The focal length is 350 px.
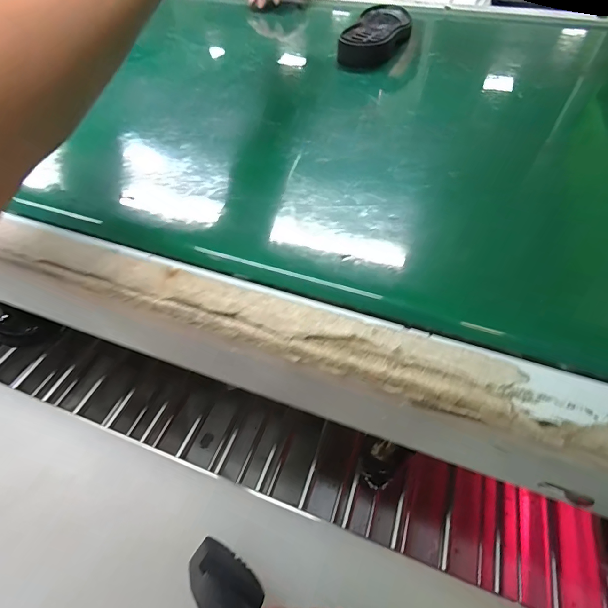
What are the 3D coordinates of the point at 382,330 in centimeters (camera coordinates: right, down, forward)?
(4.6, 1.6, 20.5)

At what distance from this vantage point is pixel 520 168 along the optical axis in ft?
2.937

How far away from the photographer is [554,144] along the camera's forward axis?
31.69 inches

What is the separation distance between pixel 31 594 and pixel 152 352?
13.46 inches

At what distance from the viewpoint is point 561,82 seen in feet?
2.410

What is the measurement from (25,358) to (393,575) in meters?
0.684

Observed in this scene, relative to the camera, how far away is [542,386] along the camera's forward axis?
18.1 centimetres

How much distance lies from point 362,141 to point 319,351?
25.6 cm

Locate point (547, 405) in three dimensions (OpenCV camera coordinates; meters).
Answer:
(0.123, 0.051, 0.175)

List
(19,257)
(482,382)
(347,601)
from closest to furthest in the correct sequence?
(482,382)
(19,257)
(347,601)

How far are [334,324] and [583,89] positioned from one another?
876 millimetres

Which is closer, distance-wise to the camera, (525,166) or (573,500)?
(573,500)

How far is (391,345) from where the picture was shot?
196 millimetres

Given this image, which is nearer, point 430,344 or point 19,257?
point 430,344

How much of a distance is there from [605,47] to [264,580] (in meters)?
1.054

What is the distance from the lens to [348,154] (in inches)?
13.57

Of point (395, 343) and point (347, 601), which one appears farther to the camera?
point (347, 601)

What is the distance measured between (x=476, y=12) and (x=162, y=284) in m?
0.770

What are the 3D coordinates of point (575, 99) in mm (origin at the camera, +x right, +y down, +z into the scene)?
(577, -433, 729)

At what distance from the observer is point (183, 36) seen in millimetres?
625

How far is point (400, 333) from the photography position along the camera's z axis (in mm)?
204

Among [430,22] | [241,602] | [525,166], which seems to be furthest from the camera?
[525,166]

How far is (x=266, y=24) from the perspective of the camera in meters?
0.676
